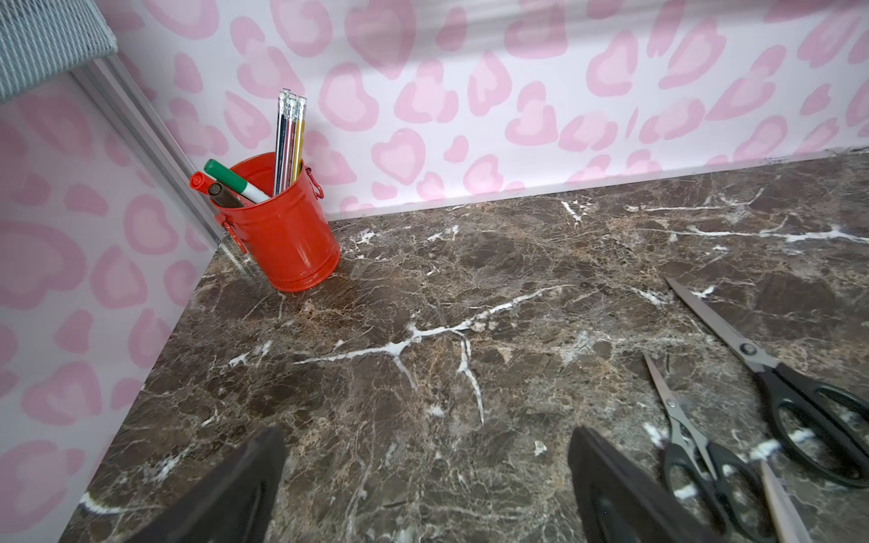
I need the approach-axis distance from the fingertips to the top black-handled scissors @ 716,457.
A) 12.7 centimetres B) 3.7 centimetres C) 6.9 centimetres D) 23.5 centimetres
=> C
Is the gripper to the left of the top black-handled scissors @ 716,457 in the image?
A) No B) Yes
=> B
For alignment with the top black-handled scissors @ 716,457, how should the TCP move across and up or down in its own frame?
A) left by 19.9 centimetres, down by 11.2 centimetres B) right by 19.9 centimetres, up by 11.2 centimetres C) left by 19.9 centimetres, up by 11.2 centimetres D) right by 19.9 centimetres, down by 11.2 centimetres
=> D
